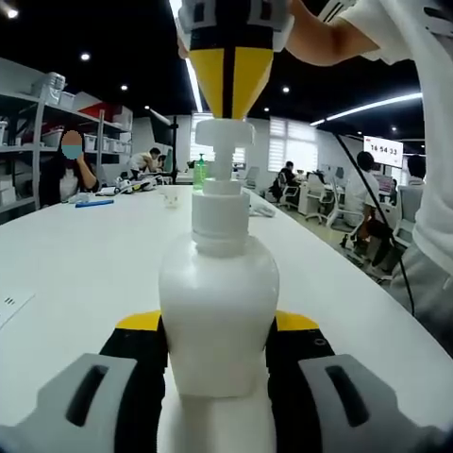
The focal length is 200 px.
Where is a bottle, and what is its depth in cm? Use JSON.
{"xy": [218, 276], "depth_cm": 8.5}
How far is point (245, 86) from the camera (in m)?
0.078
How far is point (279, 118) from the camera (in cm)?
549.6
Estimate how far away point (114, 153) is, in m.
3.257
